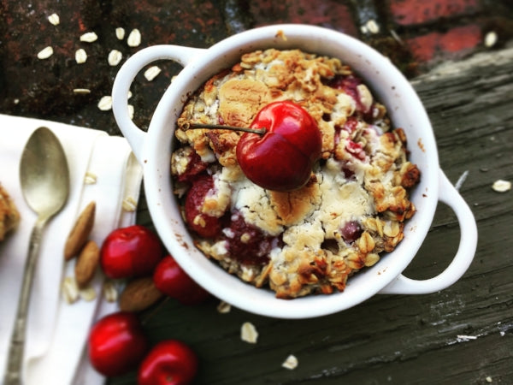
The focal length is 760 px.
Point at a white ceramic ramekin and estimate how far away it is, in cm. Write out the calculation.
Position in the image: (381, 89)
Edge pixels: (114, 84), (474, 253)
Span in the image = sqrt((474 - 114)^2 + (253 - 84)^2) = 398 px
True span ≈ 12.9 cm
Distance = focal length * true span / span in the image = 760 * 12.9 / 398 = 24.6 cm
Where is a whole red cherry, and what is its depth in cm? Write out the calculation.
Position in the image: (280, 147)
Edge pixels: (262, 186), (299, 106)
Span in the image = sqrt((299 - 262)^2 + (186 - 106)^2) = 88 px
True span ≈ 2.7 cm
Distance = focal length * true span / span in the image = 760 * 2.7 / 88 = 23.3 cm
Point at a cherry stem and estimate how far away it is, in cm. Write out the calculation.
Position in the image: (224, 127)
Edge pixels: (184, 125), (266, 131)
Span in the image = sqrt((266 - 184)^2 + (131 - 125)^2) = 82 px
True span ≈ 2.5 cm
Distance = focal length * true span / span in the image = 760 * 2.5 / 82 = 23.2 cm
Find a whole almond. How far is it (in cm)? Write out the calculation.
Position in the image: (79, 232)
Edge pixels: (67, 260), (94, 202)
Span in the image = sqrt((94 - 67)^2 + (260 - 202)^2) = 64 px
True span ≈ 2.3 cm
Distance = focal length * true span / span in the image = 760 * 2.3 / 64 = 27.3 cm
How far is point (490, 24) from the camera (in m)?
0.30
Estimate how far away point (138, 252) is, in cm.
27.6
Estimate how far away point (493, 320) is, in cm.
28.8
